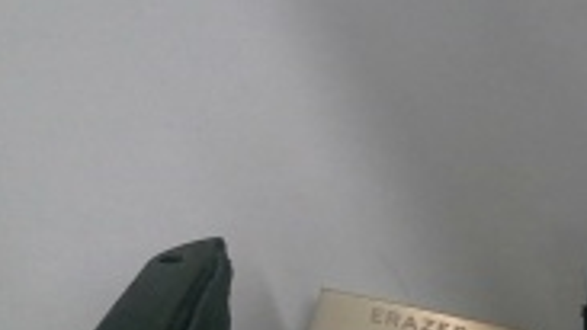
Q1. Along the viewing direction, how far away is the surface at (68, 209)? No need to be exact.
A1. Approximately 13 centimeters.

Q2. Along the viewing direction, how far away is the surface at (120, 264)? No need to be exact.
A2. Approximately 12 centimeters.

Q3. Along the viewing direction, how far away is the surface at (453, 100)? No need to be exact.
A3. Approximately 14 centimeters.

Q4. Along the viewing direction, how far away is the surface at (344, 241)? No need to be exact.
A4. Approximately 12 centimeters.

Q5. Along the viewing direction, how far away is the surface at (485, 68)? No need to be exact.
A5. Approximately 14 centimeters.

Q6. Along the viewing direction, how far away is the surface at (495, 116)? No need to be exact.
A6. Approximately 14 centimeters.

